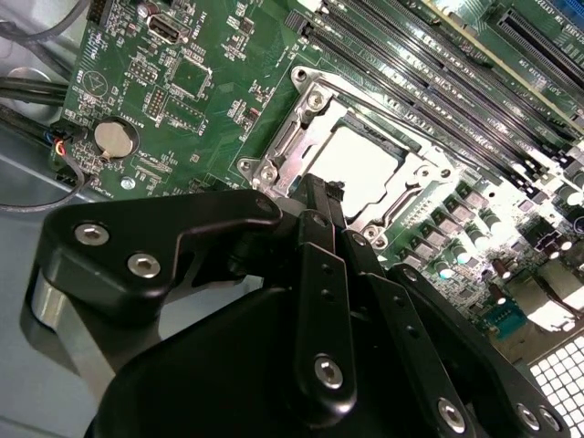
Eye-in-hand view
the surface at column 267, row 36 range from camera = 17 centimeters
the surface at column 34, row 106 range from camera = 20 centimeters
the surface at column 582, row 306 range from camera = 21 centimeters
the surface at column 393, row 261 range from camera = 23 centimeters
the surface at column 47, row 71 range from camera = 19 centimeters
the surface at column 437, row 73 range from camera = 17 centimeters
